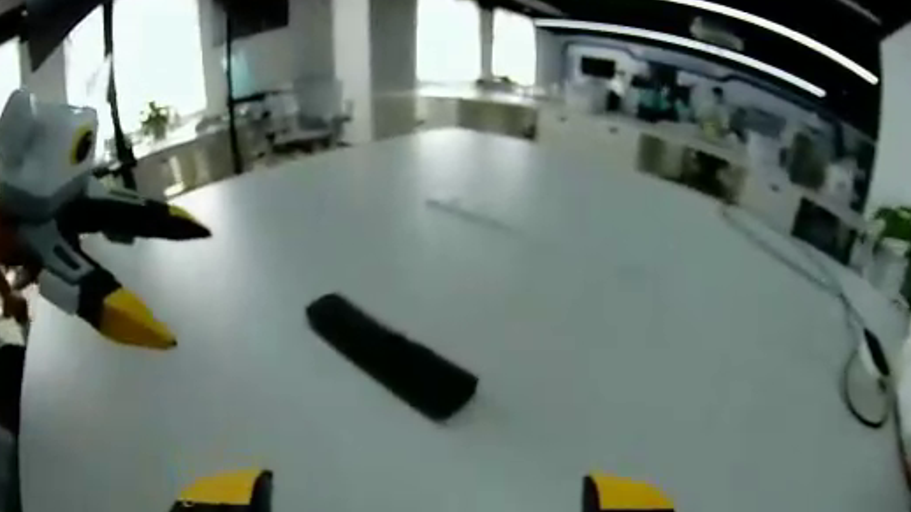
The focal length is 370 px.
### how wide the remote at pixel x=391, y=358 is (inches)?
1.5 in

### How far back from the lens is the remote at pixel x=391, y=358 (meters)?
0.250 m

